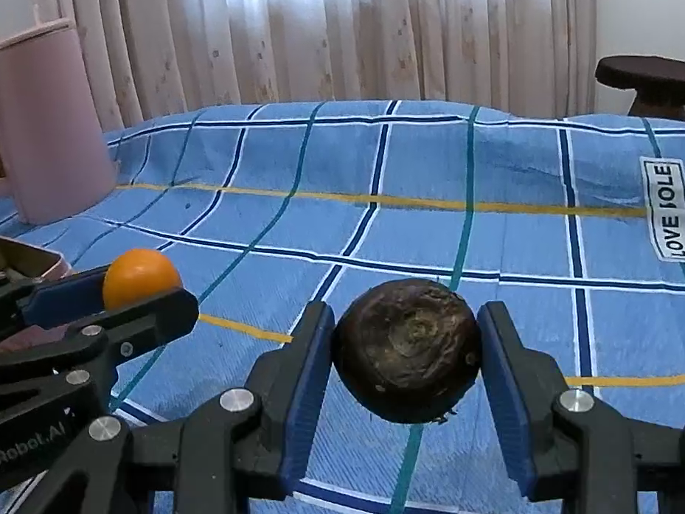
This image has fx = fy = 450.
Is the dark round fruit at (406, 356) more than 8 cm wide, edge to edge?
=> No
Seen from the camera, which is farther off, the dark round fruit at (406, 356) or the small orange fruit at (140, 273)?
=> The small orange fruit
